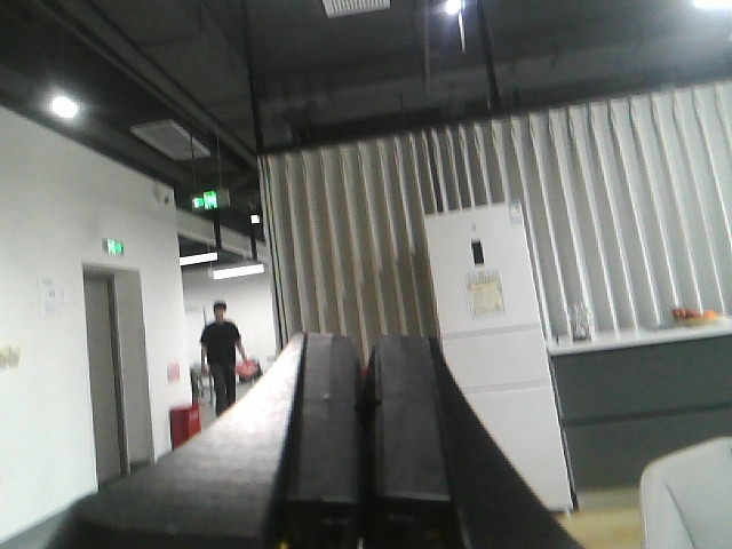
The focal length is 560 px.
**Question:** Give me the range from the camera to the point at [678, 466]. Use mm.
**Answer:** 1063

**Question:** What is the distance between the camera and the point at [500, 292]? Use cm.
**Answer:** 324.3

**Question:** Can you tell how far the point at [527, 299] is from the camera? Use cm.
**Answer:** 321.5

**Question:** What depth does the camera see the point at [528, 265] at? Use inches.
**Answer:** 127.3

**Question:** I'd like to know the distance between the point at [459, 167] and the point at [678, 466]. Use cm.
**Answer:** 309.0

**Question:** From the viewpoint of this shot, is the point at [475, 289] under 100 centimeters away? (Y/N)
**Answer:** N

